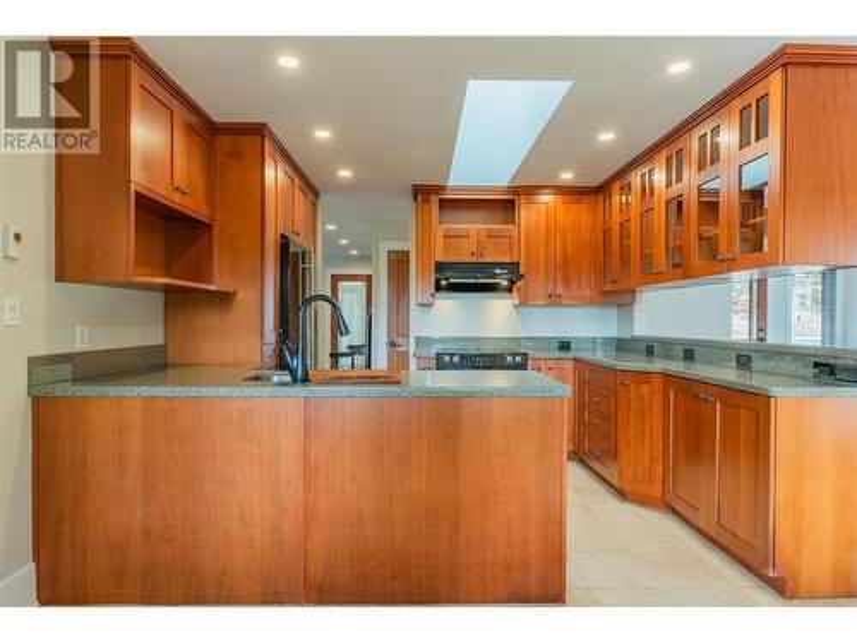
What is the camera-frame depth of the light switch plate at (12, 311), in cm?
198.7
